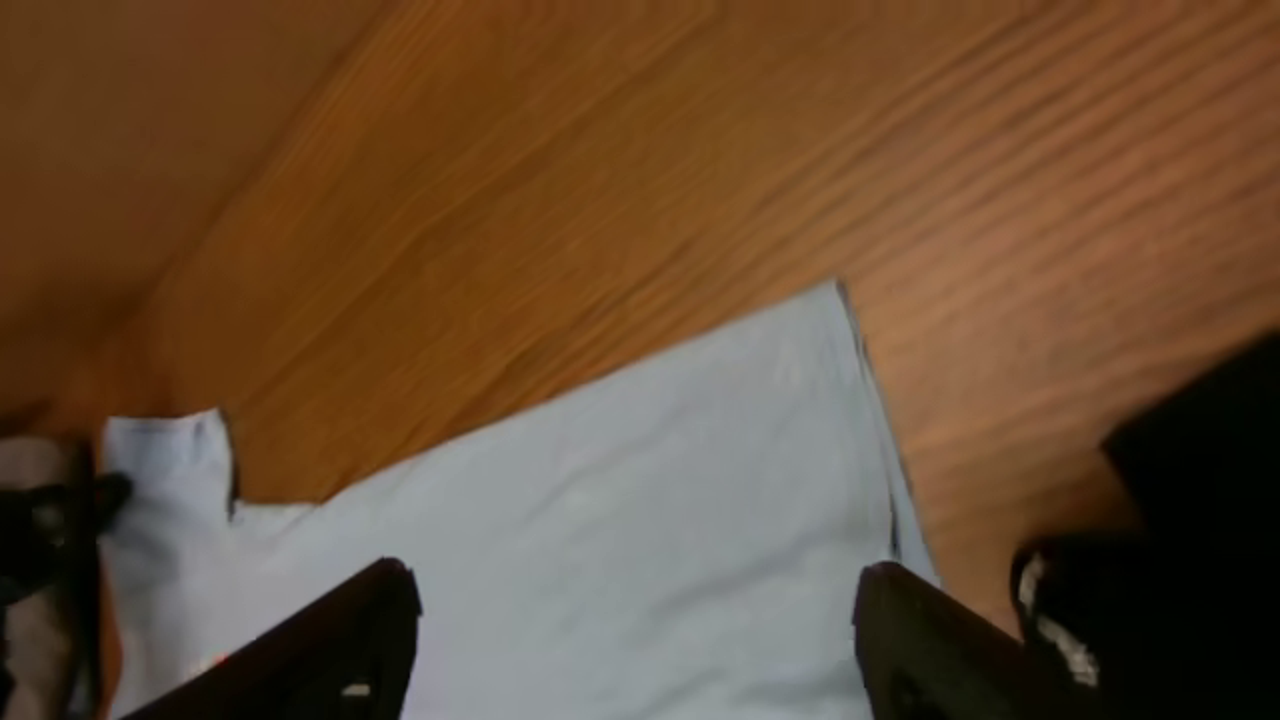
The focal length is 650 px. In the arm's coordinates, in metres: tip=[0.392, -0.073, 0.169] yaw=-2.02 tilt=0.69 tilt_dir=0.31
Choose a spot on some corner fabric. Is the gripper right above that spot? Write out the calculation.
Corner fabric: at (637, 533)
Going straight down, the gripper lands at: (864, 471)
Gap right in the image ≈ -0.102 m
Gap up in the image ≈ -0.036 m
Image right, in the arm's axes = (cos(yaw), sin(yaw)) = (cos(-2.02), sin(-2.02)) = (-0.434, -0.901)
Image up, in the arm's axes = (-sin(yaw), cos(yaw)) = (0.901, -0.434)
Move = gap right · image right + gap up · image up = -0.102 · (-0.434, -0.901) + (-0.036) · (0.901, -0.434) = (0.012, 0.108) m
Goal = tip + move = (0.392, -0.073) + (0.012, 0.108) = (0.404, 0.035) m
Distance to move = √(0.012² + 0.108²) = 0.109 m
Lined up (within 0.02 m)? 0.109 ≥ 0.02, so no
